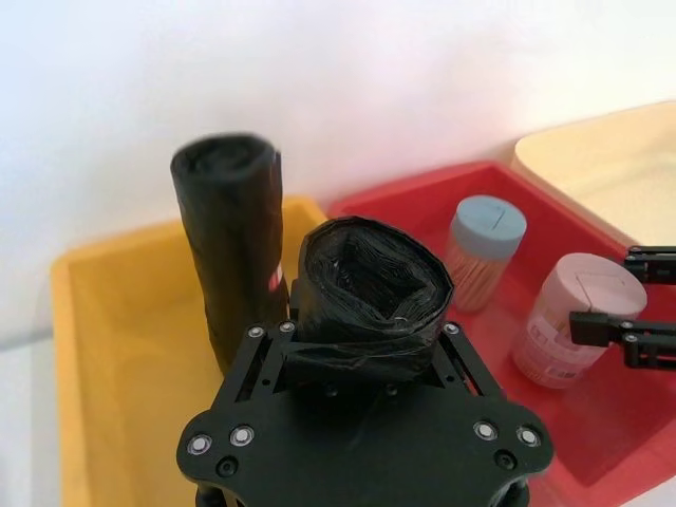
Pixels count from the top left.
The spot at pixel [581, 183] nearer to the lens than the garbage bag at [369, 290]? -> no
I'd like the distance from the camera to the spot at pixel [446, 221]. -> roughly 41.1 cm
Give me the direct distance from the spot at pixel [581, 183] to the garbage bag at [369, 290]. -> roughly 48.0 cm
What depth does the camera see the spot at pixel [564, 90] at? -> roughly 41.5 cm
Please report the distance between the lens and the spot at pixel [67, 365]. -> roughly 22.2 cm
